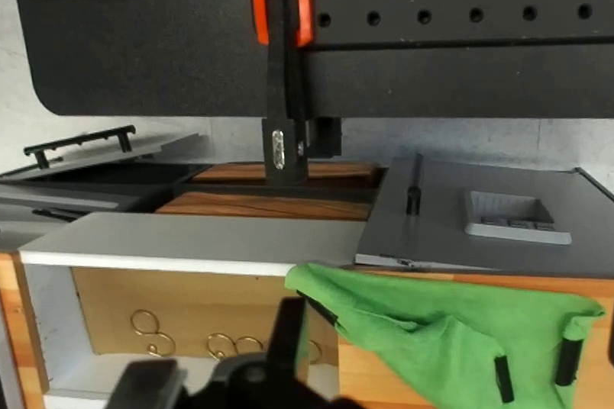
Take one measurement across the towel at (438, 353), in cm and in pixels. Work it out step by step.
Actual size ≈ 11.0 cm
Edge pixels: (432, 404), (447, 280)
Apparent size = √((447 − 432)² + (404 − 280)²) = 125 px
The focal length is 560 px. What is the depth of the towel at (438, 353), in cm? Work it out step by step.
Depth = focal length × actual size / apparent size = 560 × 11.0 / 125 = 49.3 cm
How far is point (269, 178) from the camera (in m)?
0.282
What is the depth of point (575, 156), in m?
0.971
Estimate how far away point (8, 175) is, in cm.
100.6
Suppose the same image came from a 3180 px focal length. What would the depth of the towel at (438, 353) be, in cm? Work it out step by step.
Depth = focal length × actual size / apparent size = 3180 × 11.0 / 125 = 279.8 cm
